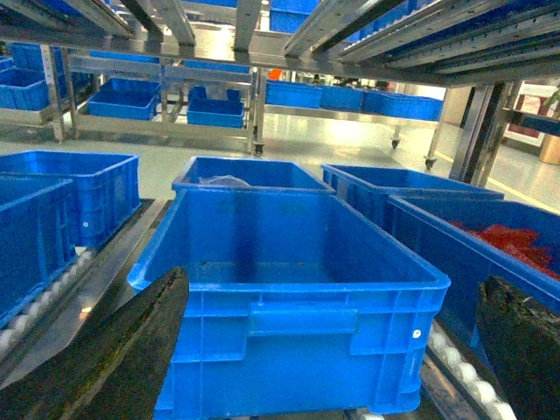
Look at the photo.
Operator: Ranking point [228, 266] and point [204, 329] by distance from the camera, which comes out farther?
Options: point [228, 266] | point [204, 329]
Robot: point [228, 266]
Operator: Find the depth of point [89, 359].
Options: 3.8 cm | 6.8 cm
Robot: 6.8 cm
Operator: At what distance from the camera does point [171, 286] appear?
Options: 14.7 cm | 9.0 cm
Robot: 9.0 cm
Operator: how far away is point [161, 50] from the camera in this shot
Options: 99.6 cm | 48.9 cm
Robot: 99.6 cm
Operator: At what distance from the camera does point [22, 282] appear?
Options: 10.1 cm | 17.8 cm | 54.5 cm | 31.1 cm
Robot: 54.5 cm
